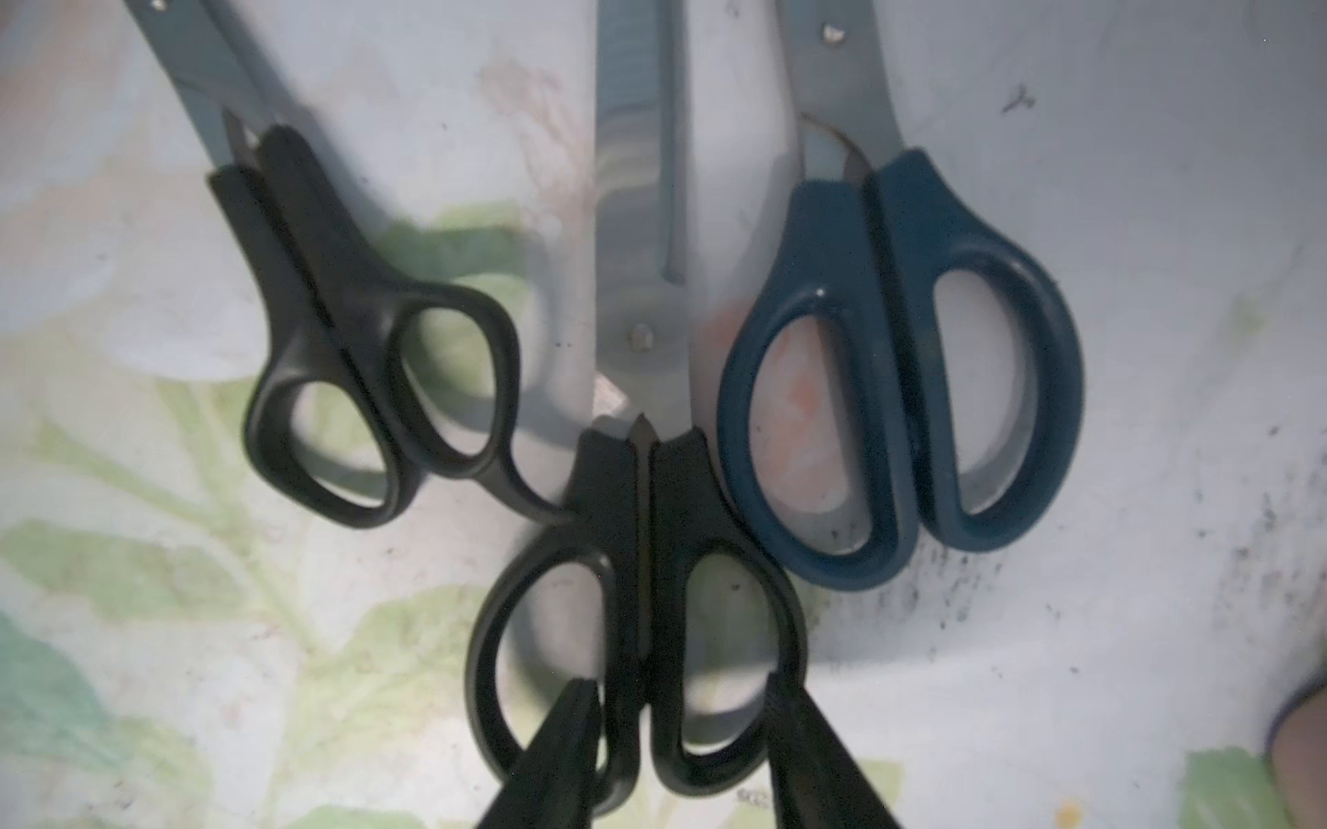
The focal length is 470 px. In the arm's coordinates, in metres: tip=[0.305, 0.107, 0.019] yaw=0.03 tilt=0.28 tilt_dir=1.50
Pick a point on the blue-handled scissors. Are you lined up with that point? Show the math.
Blue-handled scissors: pixel (882, 231)
Going straight down, the gripper lands at: (669, 691)
Error right in the image ≈ 0.036 m
Error up in the image ≈ 0.084 m
Image right, in the arm's axes = (cos(yaw), sin(yaw)) = (cos(0.03), sin(0.03)) = (1.000, 0.030)
Image up, in the arm's axes = (-sin(yaw), cos(yaw)) = (-0.030, 1.000)
Move = error right × image right + error up × image up = 0.036 × (1.000, 0.030) + 0.084 × (-0.030, 1.000) = (0.033, 0.085) m
Target = tip + move = (0.305, 0.107) + (0.033, 0.085) = (0.338, 0.192) m
Length of the move = √(0.033² + 0.085²) = 0.091 m
Lined up (within 0.02 m)? 0.091 ≥ 0.02, so no
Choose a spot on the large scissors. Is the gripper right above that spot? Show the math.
Large scissors: pixel (343, 303)
Going straight down, the gripper lands at: (669, 691)
Error right in the image ≈ -0.057 m
Error up in the image ≈ 0.072 m
Image right, in the arm's axes = (cos(yaw), sin(yaw)) = (cos(0.03), sin(0.03)) = (1.000, 0.030)
Image up, in the arm's axes = (-sin(yaw), cos(yaw)) = (-0.030, 1.000)
Move = error right × image right + error up × image up = -0.057 × (1.000, 0.030) + 0.072 × (-0.030, 1.000) = (-0.059, 0.070) m
Target = tip + move = (0.305, 0.107) + (-0.059, 0.070) = (0.246, 0.177) m
Length of the move = √((-0.059)² + 0.070²) = 0.092 m
Lined up (within 0.02 m)? 0.092 ≥ 0.02, so no
